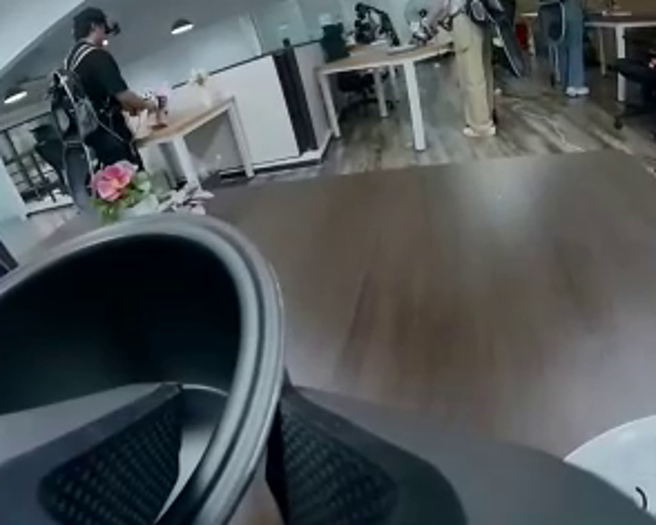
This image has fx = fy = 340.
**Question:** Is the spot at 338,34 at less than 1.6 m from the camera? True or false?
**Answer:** False.

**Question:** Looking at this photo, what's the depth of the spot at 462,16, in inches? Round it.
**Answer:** Looks like 81 in.

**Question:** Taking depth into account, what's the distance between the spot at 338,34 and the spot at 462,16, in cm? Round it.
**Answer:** roughly 198 cm

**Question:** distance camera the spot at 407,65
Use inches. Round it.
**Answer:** 87 in or so.

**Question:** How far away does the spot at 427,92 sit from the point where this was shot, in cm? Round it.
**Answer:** Roughly 403 cm from the viewpoint.

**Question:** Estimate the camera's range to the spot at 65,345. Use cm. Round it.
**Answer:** Looks like 14 cm.

